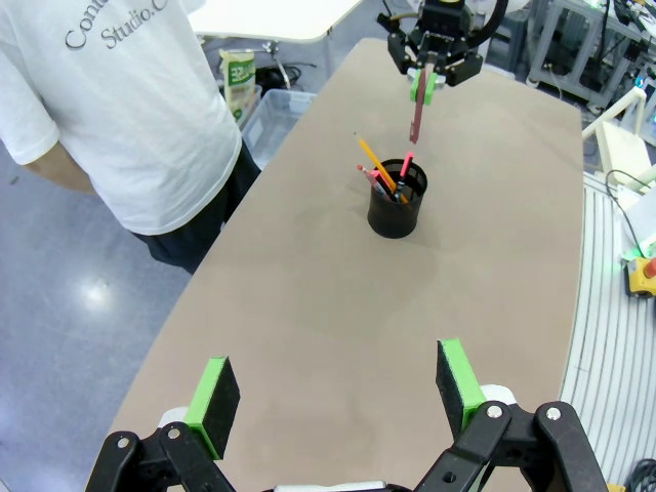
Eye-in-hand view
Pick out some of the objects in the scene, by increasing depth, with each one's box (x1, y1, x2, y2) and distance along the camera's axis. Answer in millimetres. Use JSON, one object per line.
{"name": "pink pen", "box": [357, 165, 389, 200], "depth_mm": 508}
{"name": "black mesh pen holder", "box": [368, 159, 427, 239], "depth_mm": 547}
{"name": "white table", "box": [561, 174, 656, 484], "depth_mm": 578}
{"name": "white table", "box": [189, 0, 361, 75], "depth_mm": 939}
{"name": "white chair", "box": [582, 87, 656, 192], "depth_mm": 951}
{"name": "green and white bag", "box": [219, 50, 256, 120], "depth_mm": 1712}
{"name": "clear plastic bin", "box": [243, 89, 316, 169], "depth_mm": 1967}

